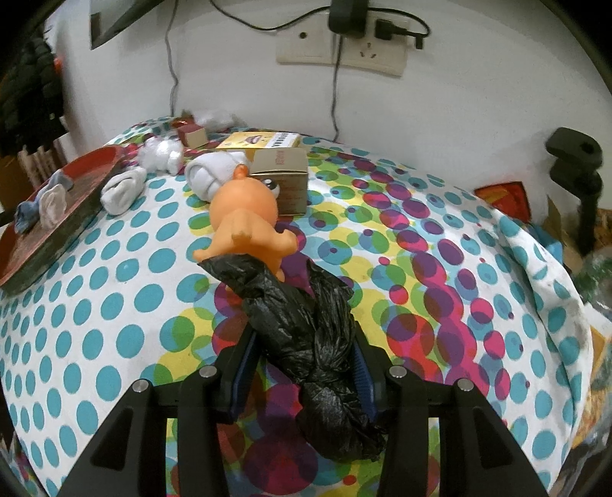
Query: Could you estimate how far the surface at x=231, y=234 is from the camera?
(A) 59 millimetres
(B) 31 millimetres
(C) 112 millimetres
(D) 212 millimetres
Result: C
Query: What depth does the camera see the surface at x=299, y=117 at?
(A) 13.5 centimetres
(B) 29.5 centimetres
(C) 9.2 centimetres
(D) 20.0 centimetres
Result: B
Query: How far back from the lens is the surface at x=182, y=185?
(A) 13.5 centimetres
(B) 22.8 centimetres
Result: B
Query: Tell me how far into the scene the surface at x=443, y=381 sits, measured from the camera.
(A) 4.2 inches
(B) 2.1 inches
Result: A
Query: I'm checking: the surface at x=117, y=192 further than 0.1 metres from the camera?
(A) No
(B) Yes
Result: B
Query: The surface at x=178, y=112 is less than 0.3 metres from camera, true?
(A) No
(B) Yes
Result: A
